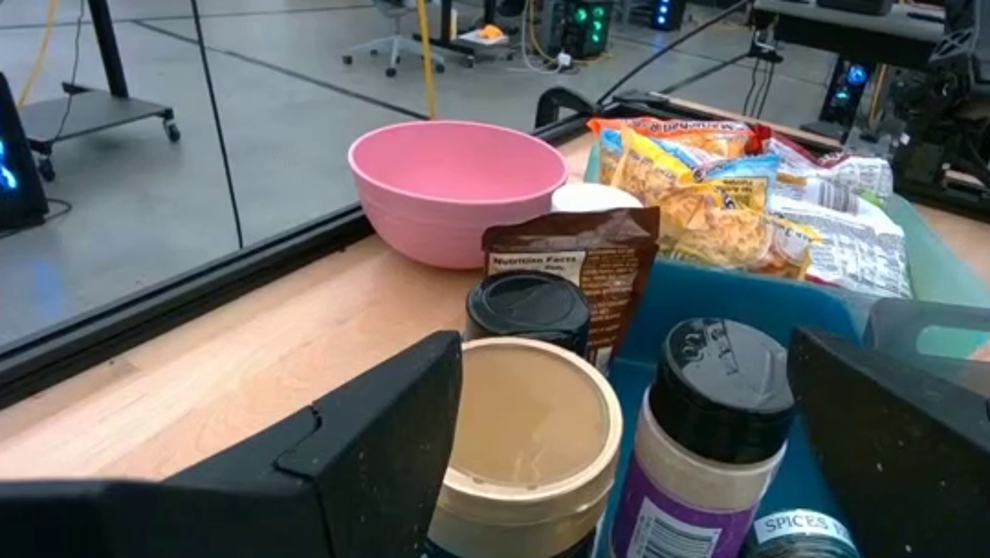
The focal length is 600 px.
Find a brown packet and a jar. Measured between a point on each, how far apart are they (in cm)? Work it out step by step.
Brown packet: pixel (594, 246), depth ≈ 24.9 cm
Jar: pixel (717, 402), depth ≈ 16.4 cm
Difference across the image ≈ 5.2 cm
Depth difference = 24.9 − 16.4 = 8.5 cm
Distance = √(difference across the image² + depth difference²) = √(5.2² + 8.5²) = 10.0 cm
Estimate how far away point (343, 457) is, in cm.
6.3
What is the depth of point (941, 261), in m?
0.39
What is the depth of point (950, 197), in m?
0.65
